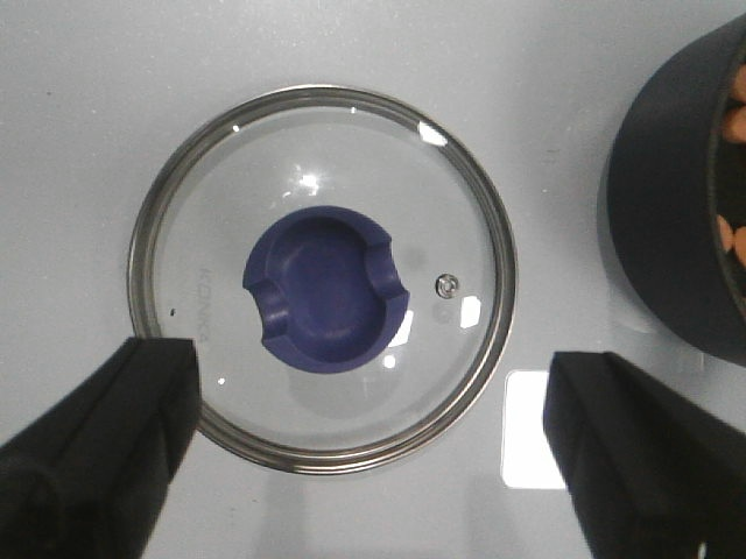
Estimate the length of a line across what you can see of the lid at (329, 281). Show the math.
Real size ≈ 17.5 cm
Endpoints: (218, 116), (434, 437)
Size in pixels = √((434 - 218)² + (437 - 116)²) = 387 px
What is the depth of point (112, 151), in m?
0.257
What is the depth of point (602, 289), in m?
0.272
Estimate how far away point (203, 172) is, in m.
0.260
